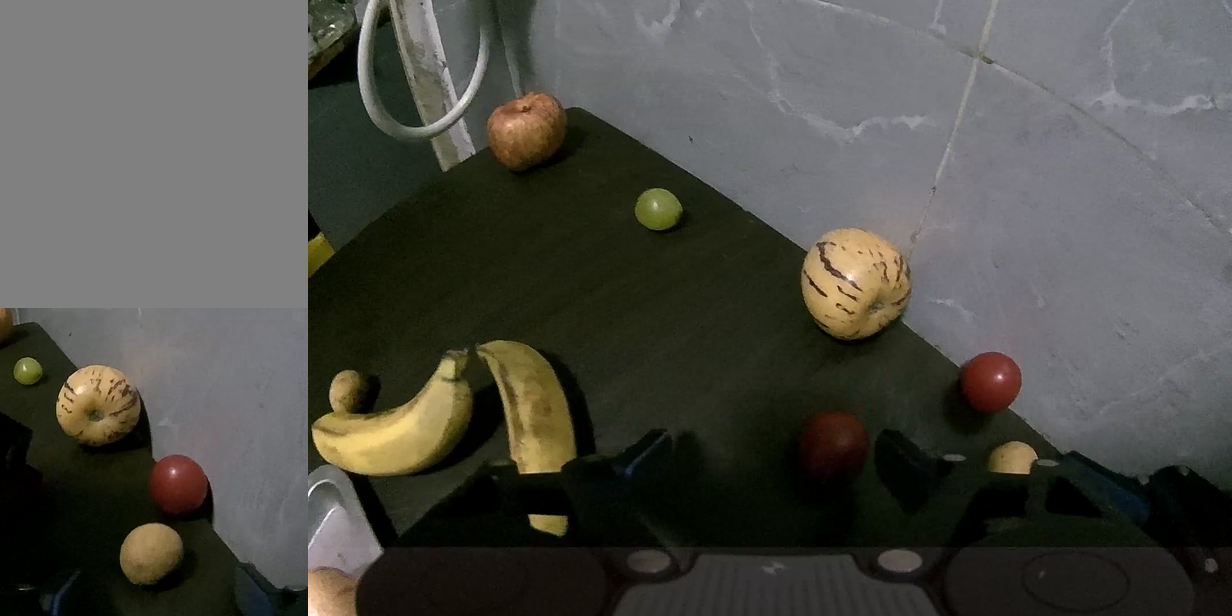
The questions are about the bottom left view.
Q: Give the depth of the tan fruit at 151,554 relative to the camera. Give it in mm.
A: Approximately 156 mm.
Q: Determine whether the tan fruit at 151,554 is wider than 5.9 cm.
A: No.
